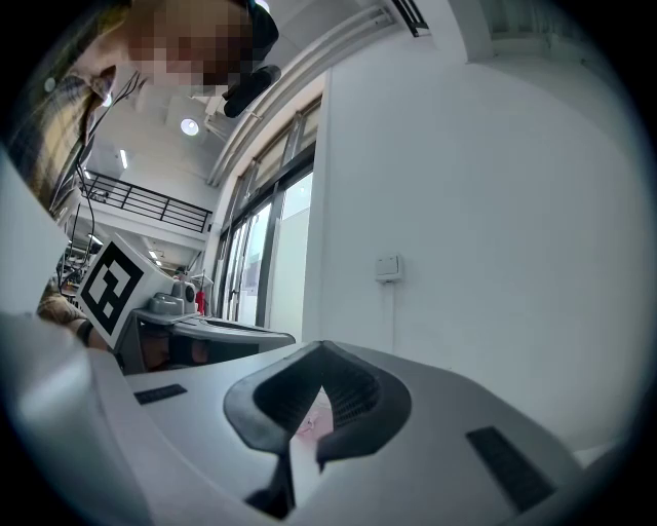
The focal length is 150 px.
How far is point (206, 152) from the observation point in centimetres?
335.2

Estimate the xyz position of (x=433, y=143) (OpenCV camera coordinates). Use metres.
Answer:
(0.414, -0.467, 0.438)

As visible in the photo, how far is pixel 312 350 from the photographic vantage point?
9.3cm

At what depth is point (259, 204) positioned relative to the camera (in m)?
2.047

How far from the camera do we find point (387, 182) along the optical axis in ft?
1.791

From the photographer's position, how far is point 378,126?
0.628 metres

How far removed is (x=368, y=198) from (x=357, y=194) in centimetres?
6.1

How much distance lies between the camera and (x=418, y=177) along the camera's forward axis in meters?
0.468

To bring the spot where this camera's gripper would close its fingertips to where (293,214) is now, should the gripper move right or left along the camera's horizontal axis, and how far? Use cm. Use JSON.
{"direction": "left", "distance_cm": 33.4}

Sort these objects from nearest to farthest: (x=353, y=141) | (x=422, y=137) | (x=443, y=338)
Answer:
1. (x=443, y=338)
2. (x=422, y=137)
3. (x=353, y=141)

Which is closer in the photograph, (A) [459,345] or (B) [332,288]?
(A) [459,345]

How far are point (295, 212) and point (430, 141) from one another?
1.296 metres

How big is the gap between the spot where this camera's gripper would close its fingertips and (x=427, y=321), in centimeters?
41.1

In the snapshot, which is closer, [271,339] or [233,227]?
[271,339]

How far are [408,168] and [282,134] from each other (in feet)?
11.147

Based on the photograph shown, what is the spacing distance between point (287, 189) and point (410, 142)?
1537 millimetres

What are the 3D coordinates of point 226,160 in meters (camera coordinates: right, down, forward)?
(-2.573, -2.663, 3.158)

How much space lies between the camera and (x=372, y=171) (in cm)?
60.3

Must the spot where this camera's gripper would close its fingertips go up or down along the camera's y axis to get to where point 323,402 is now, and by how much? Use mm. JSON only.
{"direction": "down", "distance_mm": 277}

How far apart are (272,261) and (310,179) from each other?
0.930 m

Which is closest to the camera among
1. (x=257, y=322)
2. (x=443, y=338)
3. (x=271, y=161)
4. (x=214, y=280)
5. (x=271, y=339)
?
(x=271, y=339)

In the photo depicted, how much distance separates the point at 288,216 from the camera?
1.572 m

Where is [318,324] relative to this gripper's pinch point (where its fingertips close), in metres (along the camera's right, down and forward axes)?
(-0.023, 0.186, 0.488)

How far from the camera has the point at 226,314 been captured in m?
2.063

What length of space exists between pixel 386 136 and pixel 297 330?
135.1 cm

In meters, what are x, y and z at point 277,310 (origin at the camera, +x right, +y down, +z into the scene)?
(-0.444, 0.426, 1.353)

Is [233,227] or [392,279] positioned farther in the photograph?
[233,227]
